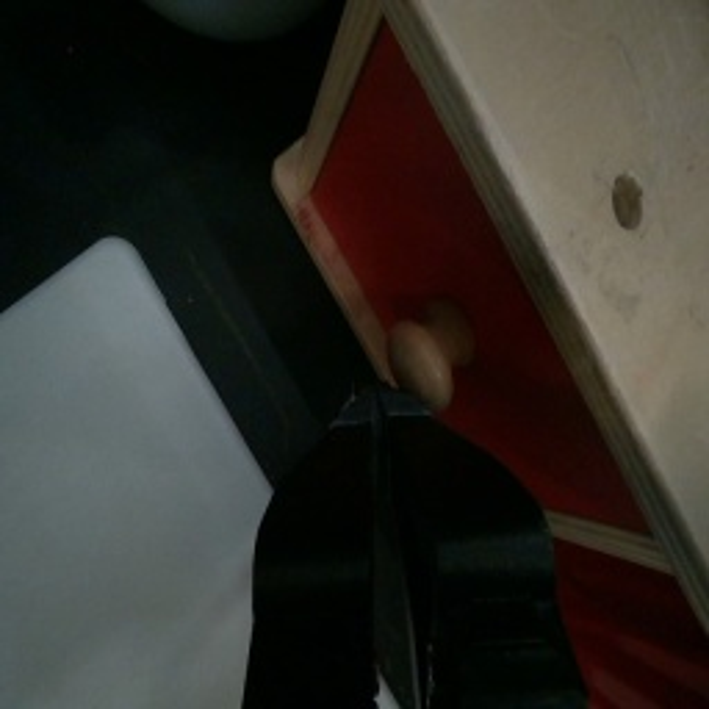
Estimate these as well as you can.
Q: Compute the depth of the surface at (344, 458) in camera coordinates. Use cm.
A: 9.6cm
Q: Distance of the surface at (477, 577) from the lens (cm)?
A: 7.1cm
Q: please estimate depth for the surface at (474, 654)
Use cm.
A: 6.7cm
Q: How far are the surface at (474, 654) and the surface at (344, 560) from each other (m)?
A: 0.023m
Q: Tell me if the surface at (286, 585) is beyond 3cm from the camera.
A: yes
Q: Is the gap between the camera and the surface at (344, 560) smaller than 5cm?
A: no
